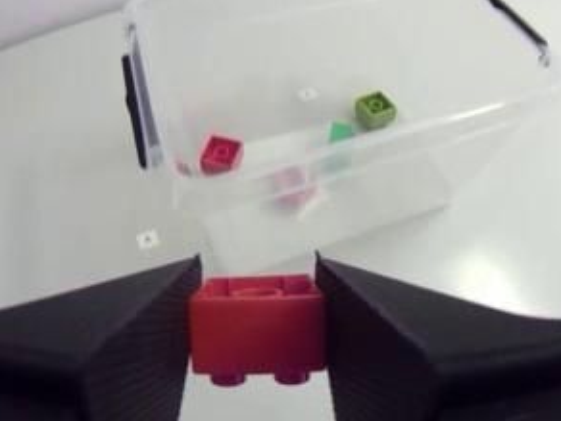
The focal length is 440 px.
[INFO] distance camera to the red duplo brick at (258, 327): 10 centimetres
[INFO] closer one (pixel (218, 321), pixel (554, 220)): Pixel (218, 321)
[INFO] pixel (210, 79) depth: 35 centimetres
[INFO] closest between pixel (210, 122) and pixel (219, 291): Pixel (219, 291)
